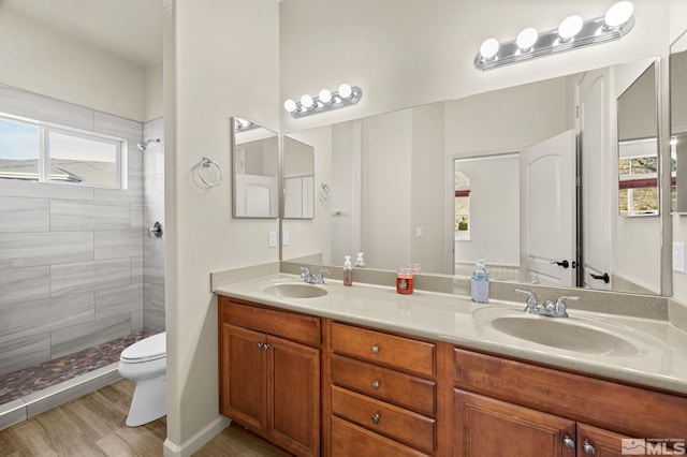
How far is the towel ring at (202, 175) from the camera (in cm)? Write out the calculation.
Endpoints: (207, 157), (207, 187)
Physical size ≈ 17.8 cm
Apparent size = 187 - 157 = 30 px
Focal length ≈ 290 px
Distance from the camera = focal length · physical size / apparent size = 290 · 17.8 / 30 = 172.1 cm
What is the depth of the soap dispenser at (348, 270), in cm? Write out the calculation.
Endpoints: (347, 255), (347, 286)
Physical size ≈ 20.2 cm
Apparent size = 286 - 255 = 31 px
Distance from the camera = focal length · physical size / apparent size = 290 · 20.2 / 31 = 189.0 cm
